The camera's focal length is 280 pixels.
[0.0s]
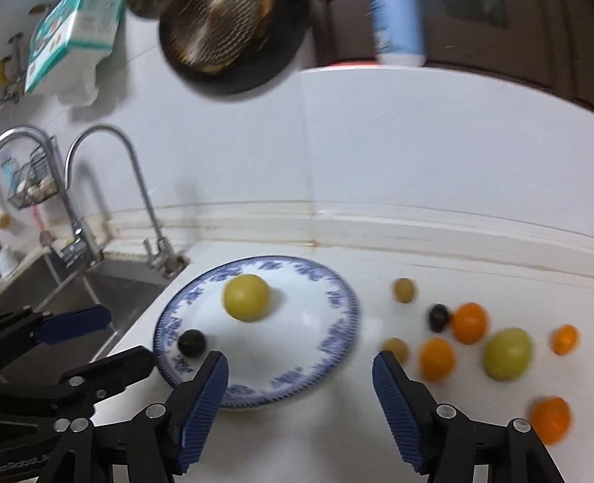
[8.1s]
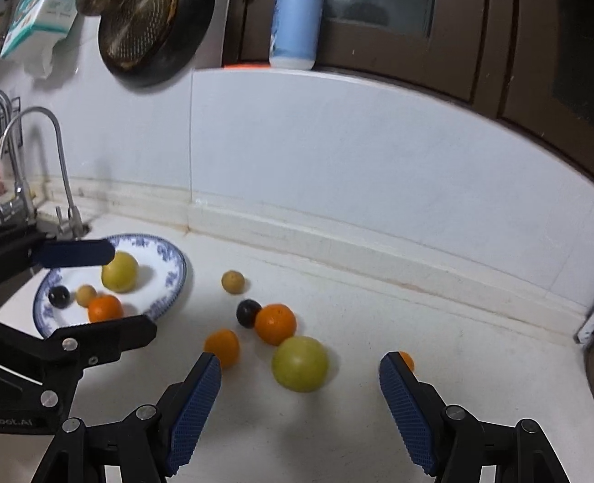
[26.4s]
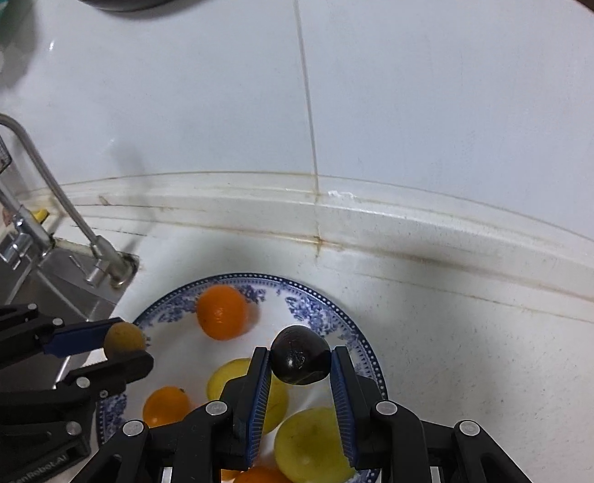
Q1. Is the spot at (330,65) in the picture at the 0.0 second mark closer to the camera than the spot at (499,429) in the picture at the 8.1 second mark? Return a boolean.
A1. false

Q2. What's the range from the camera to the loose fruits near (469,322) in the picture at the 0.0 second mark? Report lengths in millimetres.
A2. about 212 millimetres

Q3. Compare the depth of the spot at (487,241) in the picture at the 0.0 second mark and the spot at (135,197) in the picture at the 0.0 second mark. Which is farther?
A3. the spot at (135,197) in the picture at the 0.0 second mark

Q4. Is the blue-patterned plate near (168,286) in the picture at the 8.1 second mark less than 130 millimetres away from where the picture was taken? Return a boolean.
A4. false

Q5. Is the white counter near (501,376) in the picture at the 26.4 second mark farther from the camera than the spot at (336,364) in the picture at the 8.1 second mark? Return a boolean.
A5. false

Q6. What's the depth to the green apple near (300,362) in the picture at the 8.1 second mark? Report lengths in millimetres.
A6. about 204 millimetres

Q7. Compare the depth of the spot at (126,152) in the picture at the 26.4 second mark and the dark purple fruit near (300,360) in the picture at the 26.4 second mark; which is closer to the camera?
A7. the dark purple fruit near (300,360) in the picture at the 26.4 second mark

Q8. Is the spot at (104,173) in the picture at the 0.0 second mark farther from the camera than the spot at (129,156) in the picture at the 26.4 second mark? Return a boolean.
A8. true

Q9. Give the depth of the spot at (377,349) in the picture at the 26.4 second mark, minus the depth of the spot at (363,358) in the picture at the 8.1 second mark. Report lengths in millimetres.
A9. -76 millimetres

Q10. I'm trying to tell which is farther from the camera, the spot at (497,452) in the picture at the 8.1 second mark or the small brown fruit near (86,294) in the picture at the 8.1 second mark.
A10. the small brown fruit near (86,294) in the picture at the 8.1 second mark

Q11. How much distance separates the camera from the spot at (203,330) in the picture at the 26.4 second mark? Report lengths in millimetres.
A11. about 204 millimetres

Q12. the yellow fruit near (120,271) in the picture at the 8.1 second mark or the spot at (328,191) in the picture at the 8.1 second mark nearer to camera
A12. the yellow fruit near (120,271) in the picture at the 8.1 second mark

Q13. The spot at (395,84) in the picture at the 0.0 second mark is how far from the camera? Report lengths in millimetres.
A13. about 281 millimetres

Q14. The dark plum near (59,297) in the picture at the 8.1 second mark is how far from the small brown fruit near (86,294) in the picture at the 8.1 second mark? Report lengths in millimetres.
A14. about 43 millimetres

